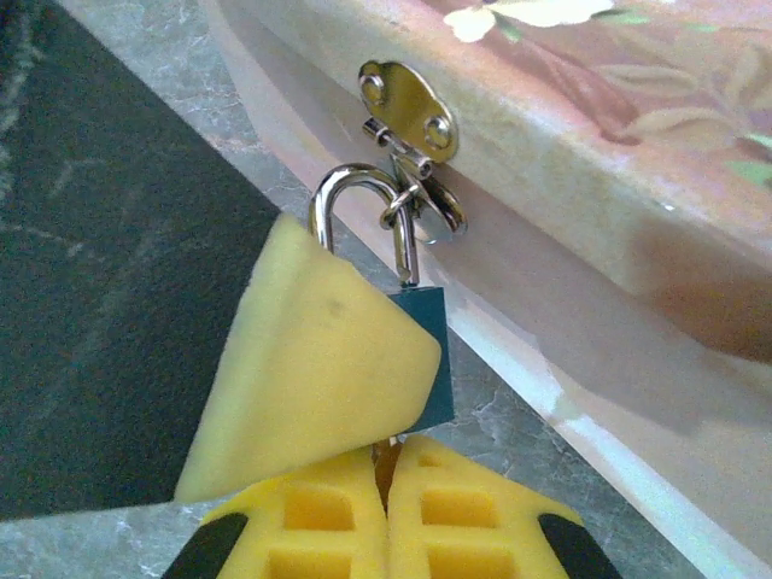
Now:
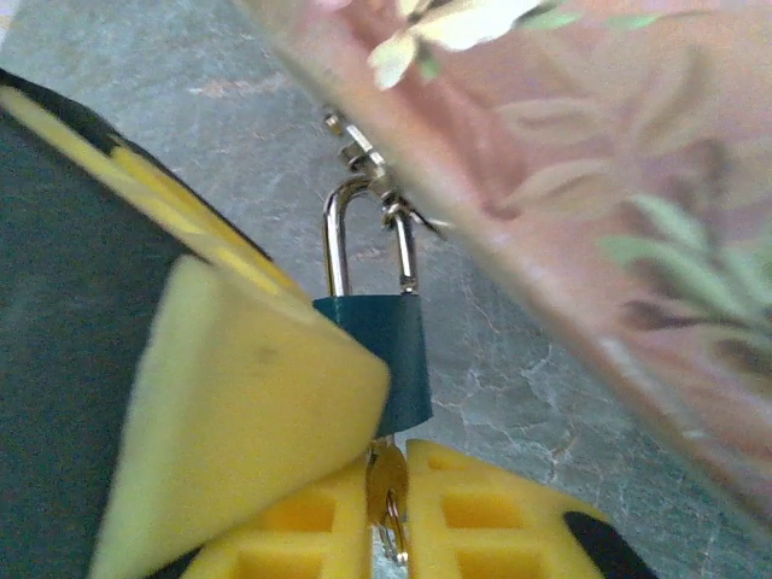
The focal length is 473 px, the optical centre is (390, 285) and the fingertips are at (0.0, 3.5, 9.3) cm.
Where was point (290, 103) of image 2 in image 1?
[282, 167]
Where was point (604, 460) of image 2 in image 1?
[533, 482]
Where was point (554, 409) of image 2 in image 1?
[497, 442]
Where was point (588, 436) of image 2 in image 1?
[522, 464]
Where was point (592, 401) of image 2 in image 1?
[526, 437]
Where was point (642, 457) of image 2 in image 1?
[560, 480]
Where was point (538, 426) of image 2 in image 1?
[484, 455]
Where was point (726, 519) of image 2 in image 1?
[617, 526]
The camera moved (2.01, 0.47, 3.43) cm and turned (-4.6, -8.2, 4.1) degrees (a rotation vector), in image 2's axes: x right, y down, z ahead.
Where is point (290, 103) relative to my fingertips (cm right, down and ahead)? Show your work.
Match in image 1: (282, 167)
Lens distortion: small
Without the rotation = (282, 167) rotated by (4.6, 8.2, -4.1) degrees = (340, 135)
Parallax in x = 340 - 290 = 50 px
Pixels from centre = 340 - 390 = -50 px
Depth = (focal length * move right - pixels from centre * move ahead) / parallax = (473 * 2.01 - (-50) * 3.43) / 50 = (950.73 - (-171.5)) / 50 = 1122.23 / 50 = 22.4 cm
Right of the camera = (x - centre x) * depth / focal length = (290 - 390) * 22.4 / 473 = -4.7 cm
Down from the camera = (y - centre y) * depth / focal length = (103 - 285) * 22.4 / 473 = -8.6 cm
From the fingertips = (right, down, depth) - fingertips = (-4.7, -8.6, 22.4) - (0.0, 3.5, 9.3) = (-4.7, -12.1, 13.1) cm
Between the fingers? no
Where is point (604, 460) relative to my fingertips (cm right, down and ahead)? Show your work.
Match in image 1: (533, 482)
Lens distortion: small, but there's too little parallax to triangulate reliably
Estimated depth: about 12.8 cm
Right of the camera = (x - centre x) * depth / focal length = (604 - 390) * 12.8 / 473 = 5.8 cm
Down from the camera = (y - centre y) * depth / focal length = (460 - 285) * 12.8 / 473 = 4.7 cm
From the fingertips = (right, down, depth) - fingertips = (5.8, 4.7, 12.8) - (0.0, 3.5, 9.3) = (5.8, 1.2, 3.5) cm
Between the fingers? no
